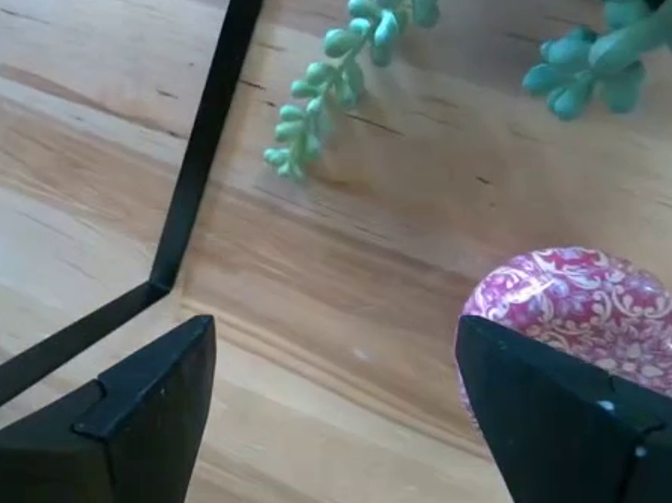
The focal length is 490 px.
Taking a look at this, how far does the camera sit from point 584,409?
7.0 cm

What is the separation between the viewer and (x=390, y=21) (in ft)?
0.450

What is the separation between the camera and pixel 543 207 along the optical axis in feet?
0.522

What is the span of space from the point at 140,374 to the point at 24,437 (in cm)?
2.0

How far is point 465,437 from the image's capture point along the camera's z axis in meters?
0.187

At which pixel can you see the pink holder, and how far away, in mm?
(599,332), 124 mm

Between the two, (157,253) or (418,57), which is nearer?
(418,57)

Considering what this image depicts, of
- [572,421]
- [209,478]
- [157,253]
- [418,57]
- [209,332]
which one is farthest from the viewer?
[209,478]

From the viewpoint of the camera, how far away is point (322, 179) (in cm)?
16.9

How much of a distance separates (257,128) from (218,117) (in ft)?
0.049

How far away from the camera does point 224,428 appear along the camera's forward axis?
206 mm

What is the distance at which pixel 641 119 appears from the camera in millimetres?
148

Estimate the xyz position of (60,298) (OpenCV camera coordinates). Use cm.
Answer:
(-12.0, 2.0, 20.3)

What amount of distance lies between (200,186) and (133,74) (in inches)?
1.87

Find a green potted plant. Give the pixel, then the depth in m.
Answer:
[334, 69], 0.150 m

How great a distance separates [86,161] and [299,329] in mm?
107

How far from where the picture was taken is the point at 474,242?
166 mm

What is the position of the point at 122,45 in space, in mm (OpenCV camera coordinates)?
(-77, -74, 169)

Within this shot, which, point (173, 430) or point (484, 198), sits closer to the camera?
point (173, 430)
